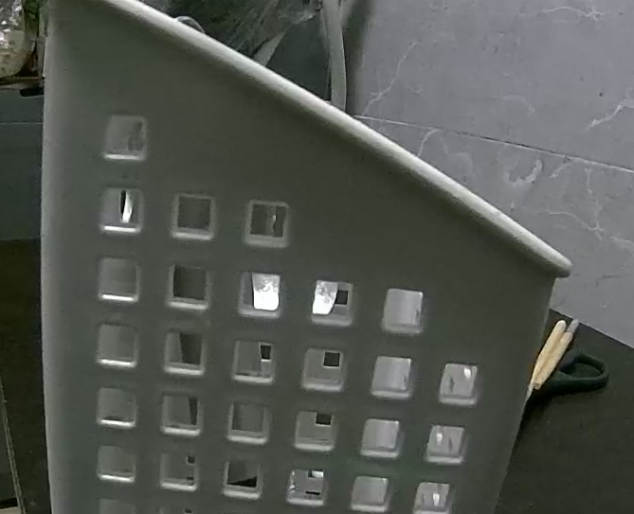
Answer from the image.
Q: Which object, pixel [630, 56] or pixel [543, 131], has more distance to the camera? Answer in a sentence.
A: Checking pixel [630, 56] against pixel [543, 131], the farther from the camera turns out to be pixel [543, 131].
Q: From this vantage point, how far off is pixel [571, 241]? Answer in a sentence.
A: From the viewpoint of this photo, pixel [571, 241] is 632 mm away.
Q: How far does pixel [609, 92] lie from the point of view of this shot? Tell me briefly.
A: From the lens, pixel [609, 92] is about 584 mm away.
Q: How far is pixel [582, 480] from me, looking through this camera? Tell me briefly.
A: The scene depth at pixel [582, 480] is 329 mm.
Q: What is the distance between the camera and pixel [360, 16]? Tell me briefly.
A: Pixel [360, 16] sits 953 mm from the camera.
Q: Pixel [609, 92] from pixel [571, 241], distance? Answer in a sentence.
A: The segment joining pixel [609, 92] and pixel [571, 241] has a length of 143 mm.
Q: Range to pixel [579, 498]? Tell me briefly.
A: Pixel [579, 498] sits 310 mm from the camera.
